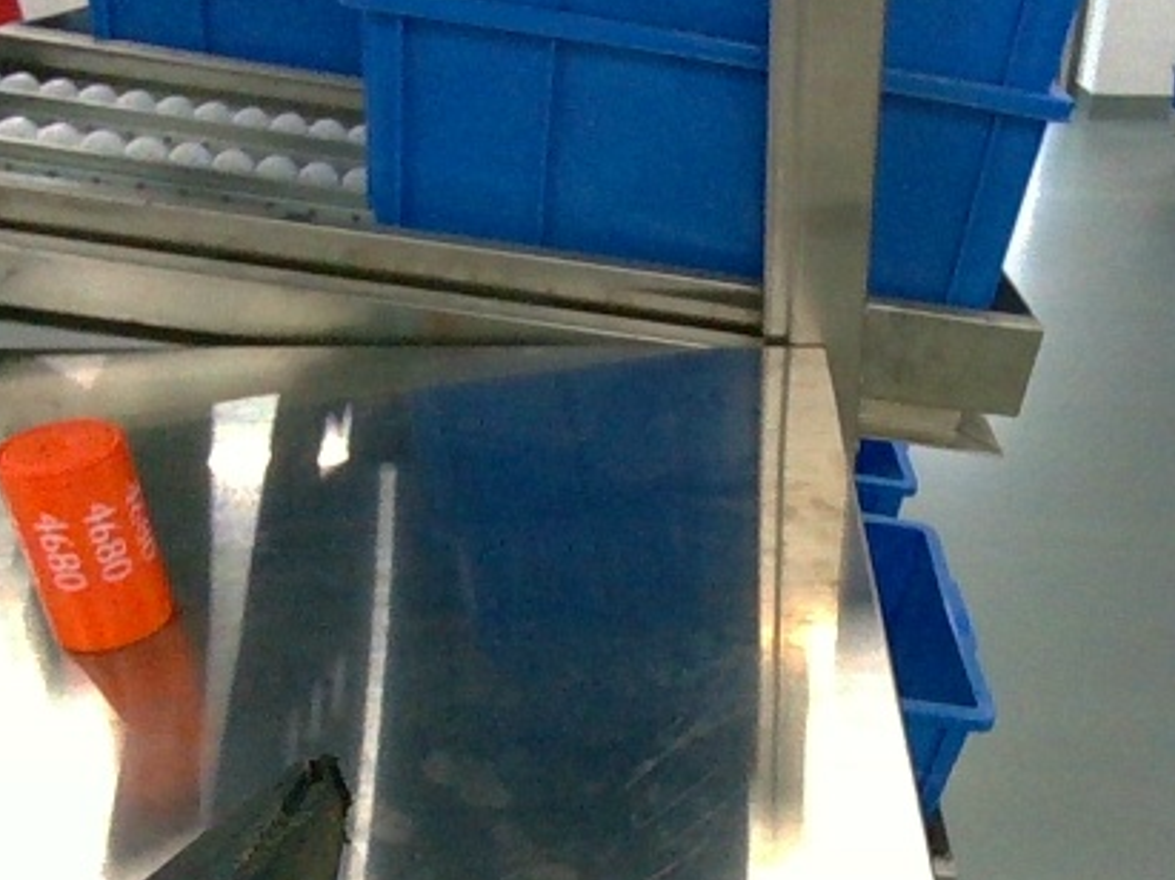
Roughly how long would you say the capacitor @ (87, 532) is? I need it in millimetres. Best guess, 93 millimetres.
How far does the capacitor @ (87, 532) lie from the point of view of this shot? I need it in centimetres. Estimated at 43.5 centimetres.
